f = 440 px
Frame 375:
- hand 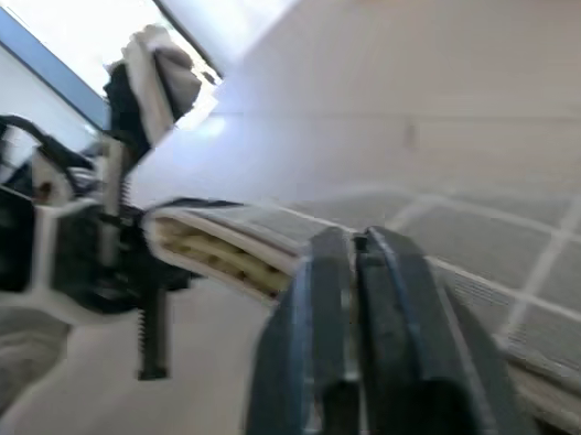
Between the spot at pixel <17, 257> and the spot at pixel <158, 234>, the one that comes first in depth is the spot at pixel <158, 234>.
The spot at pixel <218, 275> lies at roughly 13.1 cm from the camera.
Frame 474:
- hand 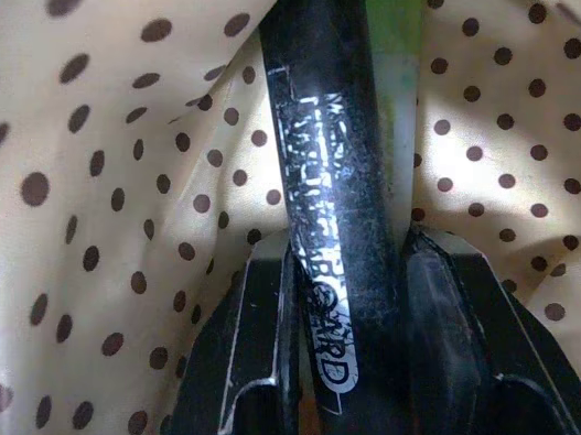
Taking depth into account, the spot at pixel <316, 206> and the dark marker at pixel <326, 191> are 0.3 cm apart.
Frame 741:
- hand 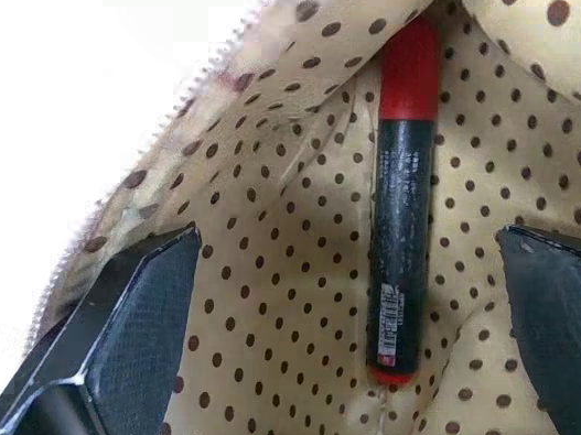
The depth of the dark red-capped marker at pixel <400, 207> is 12.8 cm.
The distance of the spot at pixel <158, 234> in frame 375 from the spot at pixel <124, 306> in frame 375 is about 9.6 cm.
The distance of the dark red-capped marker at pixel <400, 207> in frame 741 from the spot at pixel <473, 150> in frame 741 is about 2.6 cm.
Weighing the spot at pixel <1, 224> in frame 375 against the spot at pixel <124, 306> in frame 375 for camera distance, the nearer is the spot at pixel <1, 224> in frame 375.
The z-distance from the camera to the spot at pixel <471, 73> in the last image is 11.7 cm.
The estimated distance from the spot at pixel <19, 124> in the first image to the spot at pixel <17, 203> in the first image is 4.3 cm.
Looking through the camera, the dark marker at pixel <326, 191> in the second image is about 7.9 cm away.
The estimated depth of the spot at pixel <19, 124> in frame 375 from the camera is 21.0 cm.
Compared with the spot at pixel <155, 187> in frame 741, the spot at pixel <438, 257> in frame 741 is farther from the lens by 5.8 cm.
